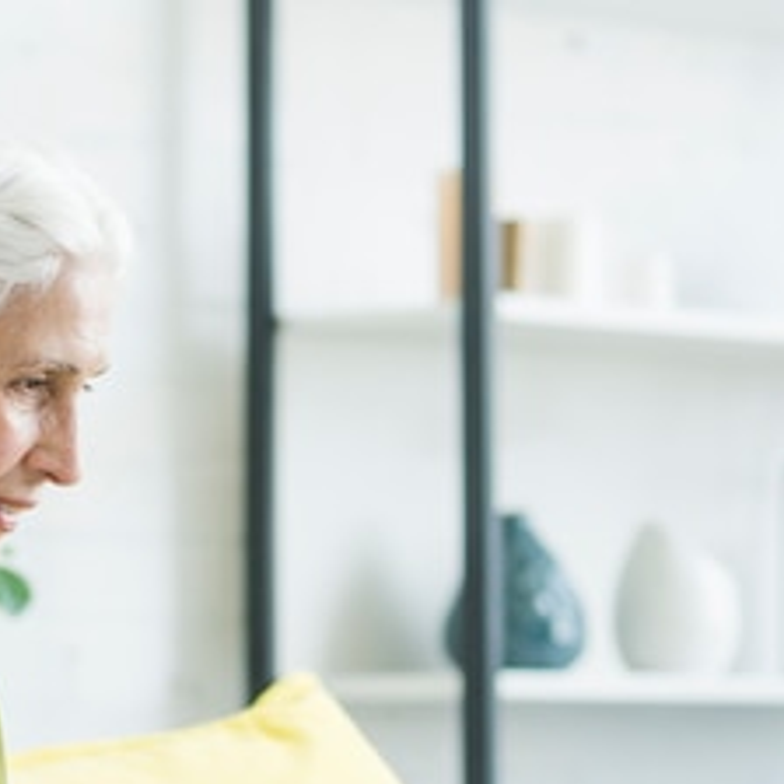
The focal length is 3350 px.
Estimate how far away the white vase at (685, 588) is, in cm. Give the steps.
Endpoints: (657, 521), (657, 673)
True size ≈ 17.5 cm
Size in the image = 673 - 521 = 152 px
Distance from the camera = focal length · true size / size in the image = 3350 · 17.5 / 152 = 385.7 cm
